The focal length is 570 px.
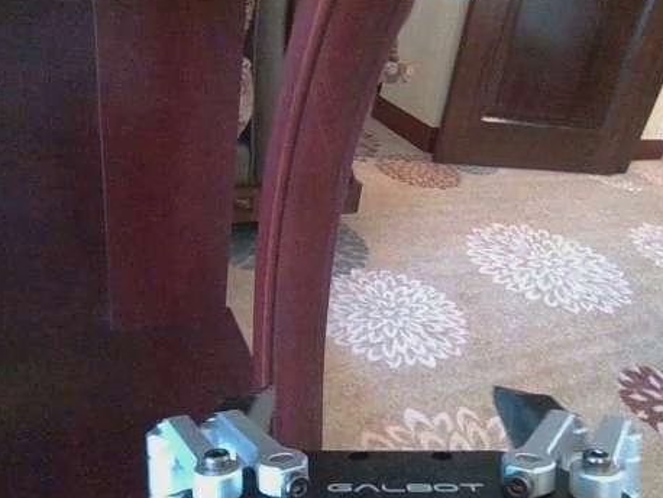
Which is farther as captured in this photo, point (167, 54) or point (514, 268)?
point (514, 268)

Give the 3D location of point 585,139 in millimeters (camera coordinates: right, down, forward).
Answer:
(972, -419, 2130)

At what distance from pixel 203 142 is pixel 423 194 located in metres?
1.057

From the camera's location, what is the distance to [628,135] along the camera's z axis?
2.186 meters

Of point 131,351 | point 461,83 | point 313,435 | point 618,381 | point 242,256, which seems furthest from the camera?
point 461,83

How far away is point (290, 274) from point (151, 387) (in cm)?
40.6

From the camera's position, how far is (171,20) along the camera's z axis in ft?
2.365

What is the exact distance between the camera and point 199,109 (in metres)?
0.784

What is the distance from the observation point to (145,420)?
0.768 m

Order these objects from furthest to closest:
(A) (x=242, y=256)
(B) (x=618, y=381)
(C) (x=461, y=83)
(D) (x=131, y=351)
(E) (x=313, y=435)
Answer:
(C) (x=461, y=83) → (A) (x=242, y=256) → (B) (x=618, y=381) → (D) (x=131, y=351) → (E) (x=313, y=435)

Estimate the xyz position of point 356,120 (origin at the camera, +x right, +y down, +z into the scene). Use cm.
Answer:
(2.0, -10.1, 44.9)

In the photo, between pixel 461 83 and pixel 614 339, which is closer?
pixel 614 339

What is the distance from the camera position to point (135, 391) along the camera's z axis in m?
0.812

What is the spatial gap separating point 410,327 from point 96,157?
0.667 metres

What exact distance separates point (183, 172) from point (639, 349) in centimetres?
100.0

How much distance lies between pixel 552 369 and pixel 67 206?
899mm

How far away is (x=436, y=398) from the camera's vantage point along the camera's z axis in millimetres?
977

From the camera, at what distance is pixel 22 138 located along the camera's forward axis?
732mm

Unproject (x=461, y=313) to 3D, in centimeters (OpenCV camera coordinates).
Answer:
(28.2, 14.0, 121.3)

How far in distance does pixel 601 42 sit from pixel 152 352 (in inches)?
73.05

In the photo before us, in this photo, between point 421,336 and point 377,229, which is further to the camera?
point 377,229

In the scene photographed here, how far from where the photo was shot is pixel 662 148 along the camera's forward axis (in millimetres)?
2536

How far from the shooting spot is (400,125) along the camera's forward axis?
2.255 metres
